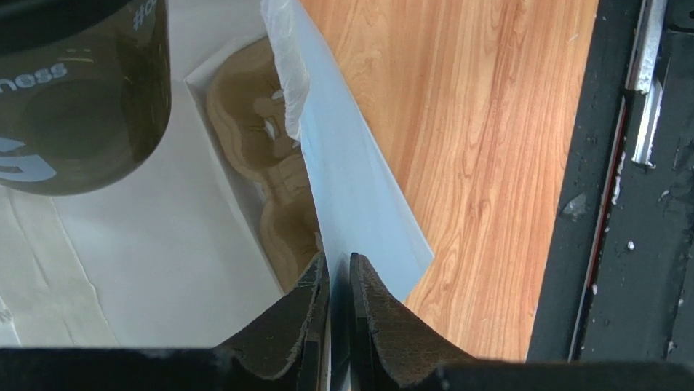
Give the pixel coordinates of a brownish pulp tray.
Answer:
(264, 159)

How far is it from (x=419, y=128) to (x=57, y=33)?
1.104 feet

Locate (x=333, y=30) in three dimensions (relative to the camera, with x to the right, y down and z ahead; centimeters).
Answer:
(-1.2, -14.0, 40.5)

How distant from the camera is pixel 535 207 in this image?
38.3cm

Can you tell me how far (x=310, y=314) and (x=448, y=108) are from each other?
0.327 metres

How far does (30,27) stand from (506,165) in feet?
1.180

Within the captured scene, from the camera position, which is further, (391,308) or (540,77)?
(540,77)

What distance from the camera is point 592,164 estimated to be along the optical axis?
39.1 centimetres

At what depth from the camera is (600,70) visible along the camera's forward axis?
379mm

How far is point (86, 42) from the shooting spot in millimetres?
85

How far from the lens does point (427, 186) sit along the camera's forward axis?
1.296ft

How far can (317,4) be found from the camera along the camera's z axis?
0.407 m

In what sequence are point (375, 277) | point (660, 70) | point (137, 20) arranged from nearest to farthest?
point (137, 20) < point (375, 277) < point (660, 70)

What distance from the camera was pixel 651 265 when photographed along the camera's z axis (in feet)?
1.202

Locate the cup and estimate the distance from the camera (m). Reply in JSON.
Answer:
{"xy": [57, 82], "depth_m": 0.089}

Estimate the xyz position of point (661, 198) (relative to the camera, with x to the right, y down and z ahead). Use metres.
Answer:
(0.244, 0.002, 0.365)

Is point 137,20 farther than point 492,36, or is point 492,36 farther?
point 492,36

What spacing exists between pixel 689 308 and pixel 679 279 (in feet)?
0.075

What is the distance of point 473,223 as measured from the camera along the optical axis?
0.390 meters
